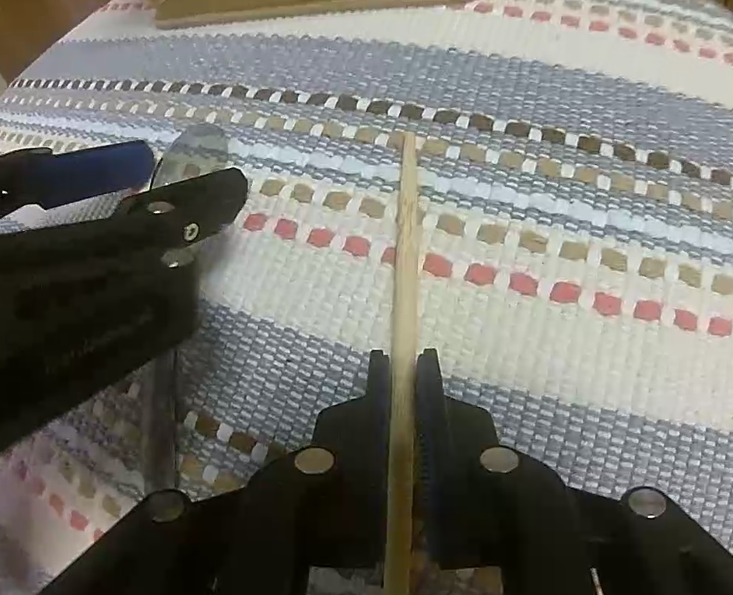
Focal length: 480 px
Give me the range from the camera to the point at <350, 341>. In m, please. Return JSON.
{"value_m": 0.141}

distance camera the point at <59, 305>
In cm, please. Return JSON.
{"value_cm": 7.4}

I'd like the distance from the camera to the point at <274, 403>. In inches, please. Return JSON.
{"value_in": 5.4}

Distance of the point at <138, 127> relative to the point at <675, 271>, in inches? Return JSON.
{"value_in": 8.9}

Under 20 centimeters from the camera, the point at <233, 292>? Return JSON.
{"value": true}

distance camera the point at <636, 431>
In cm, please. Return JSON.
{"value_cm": 11.4}

